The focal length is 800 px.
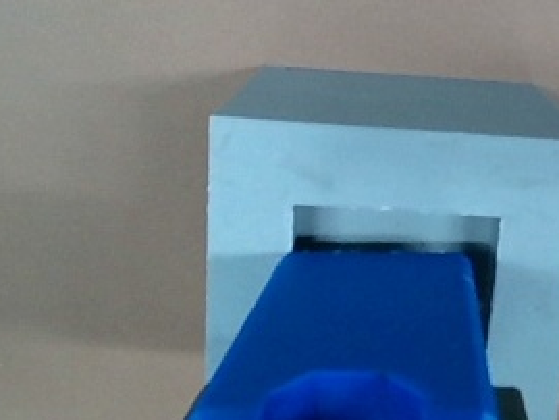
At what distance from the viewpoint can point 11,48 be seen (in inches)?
10.61

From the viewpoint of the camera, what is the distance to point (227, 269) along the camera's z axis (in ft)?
0.649

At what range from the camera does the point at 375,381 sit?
0.439 feet

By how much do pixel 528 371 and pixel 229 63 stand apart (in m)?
0.134

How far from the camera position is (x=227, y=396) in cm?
13.0

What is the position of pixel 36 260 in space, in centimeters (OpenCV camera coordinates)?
(-8.1, 1.6, 29.3)

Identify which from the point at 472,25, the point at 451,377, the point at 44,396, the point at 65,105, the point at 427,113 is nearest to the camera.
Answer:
the point at 451,377

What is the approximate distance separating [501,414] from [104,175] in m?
0.181

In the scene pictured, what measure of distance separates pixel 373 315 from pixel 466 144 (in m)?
0.049

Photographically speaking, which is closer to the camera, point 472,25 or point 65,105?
point 472,25

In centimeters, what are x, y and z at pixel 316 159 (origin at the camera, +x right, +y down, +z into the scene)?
(0.9, -1.2, 18.7)

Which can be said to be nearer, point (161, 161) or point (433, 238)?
point (433, 238)

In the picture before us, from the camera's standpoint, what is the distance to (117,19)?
0.262m

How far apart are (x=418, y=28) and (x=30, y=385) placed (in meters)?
0.186

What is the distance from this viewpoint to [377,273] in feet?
0.586

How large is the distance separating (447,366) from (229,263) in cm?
7.5

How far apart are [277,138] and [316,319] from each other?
4.9cm

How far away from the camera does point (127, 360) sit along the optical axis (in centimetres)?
30.2

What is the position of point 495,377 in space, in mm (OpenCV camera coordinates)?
(55, 42, 201)

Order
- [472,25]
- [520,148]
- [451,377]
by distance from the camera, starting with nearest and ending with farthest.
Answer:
[451,377] < [520,148] < [472,25]

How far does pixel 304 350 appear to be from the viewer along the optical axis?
0.143 metres

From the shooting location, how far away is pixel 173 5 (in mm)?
258
